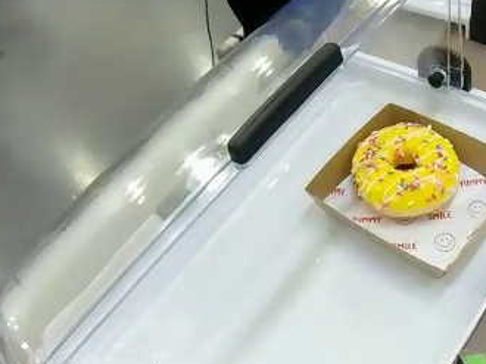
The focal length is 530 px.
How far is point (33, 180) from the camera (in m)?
1.908
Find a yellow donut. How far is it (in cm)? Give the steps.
Position in the image: (405, 167)
Edge pixels: (355, 183), (456, 157)
Apparent size = sqrt((456 - 355)^2 + (183 - 157)^2) = 104 px
True size ≈ 9.0 cm
Depth = focal length * true size / apparent size = 530 * 9.0 / 104 = 45.9 cm
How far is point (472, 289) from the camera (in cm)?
39.7
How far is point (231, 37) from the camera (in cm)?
220.0
